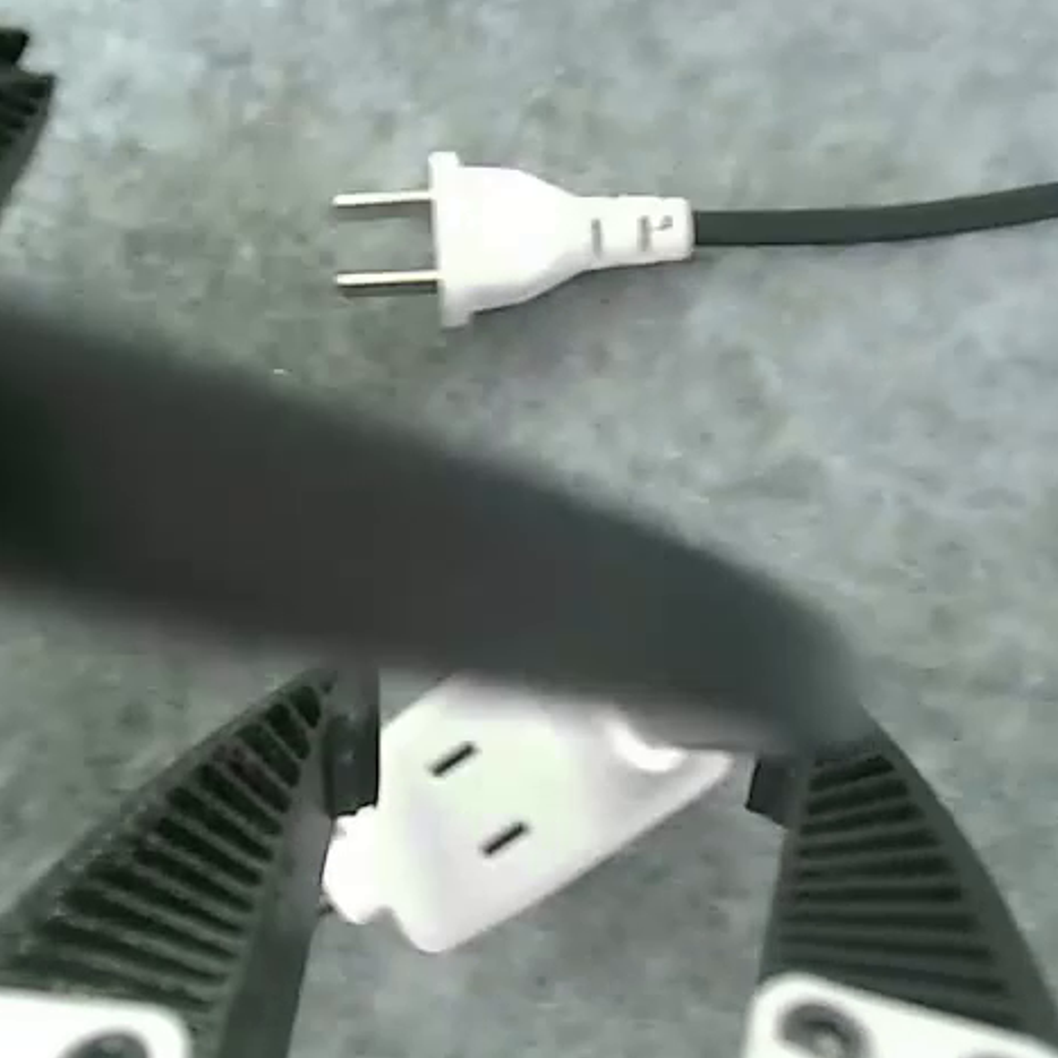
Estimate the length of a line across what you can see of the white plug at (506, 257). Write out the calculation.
Real size ≈ 2.2 cm
Opposite edges: (497, 306), (524, 173)
Apparent size = sqrt((524 - 497)^2 + (306 - 173)^2) = 136 px
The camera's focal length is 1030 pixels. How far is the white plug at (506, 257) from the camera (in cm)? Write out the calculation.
Depth = focal length * real size / apparent size = 1030 * 2.2 / 136 = 16.7 cm
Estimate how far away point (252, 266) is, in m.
0.182
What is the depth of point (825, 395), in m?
0.174
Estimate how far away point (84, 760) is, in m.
0.164
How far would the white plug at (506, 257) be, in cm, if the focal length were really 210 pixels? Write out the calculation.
Depth = focal length * real size / apparent size = 210 * 2.2 / 136 = 3.4 cm
